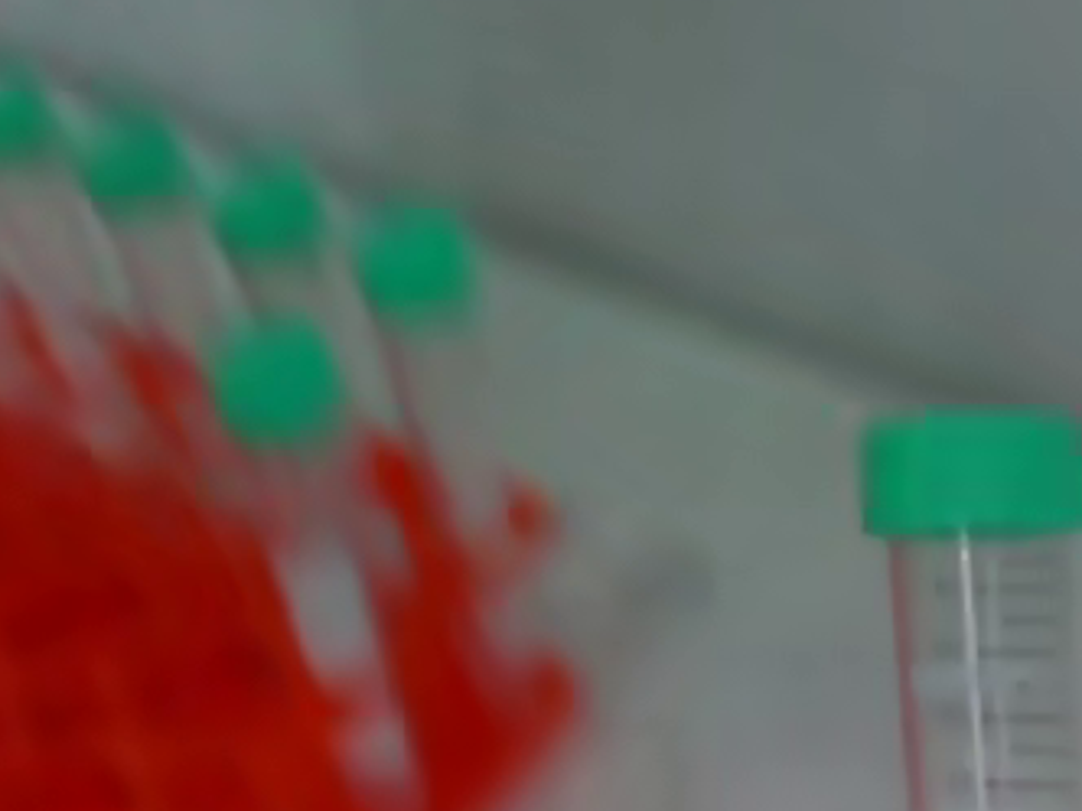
Would you be wrong to say the green cap @ column 272, row 369 is in neither the centre nor the left of the picture?
Answer: yes
Using clock directions with 12 straight ahead, is the test tube @ column 330, row 539 nearer 9 o'clock or 3 o'clock for someone behind the camera facing the same way?
Answer: 9 o'clock
Is the claim 'the test tube @ column 330, row 539 is not on the left side of the photo' correct?
Answer: no
Using the usual image convention with the origin at the top-left corner, which has a greater row index: the green cap @ column 272, row 369 or the test tube @ column 330, row 539?
Answer: the test tube
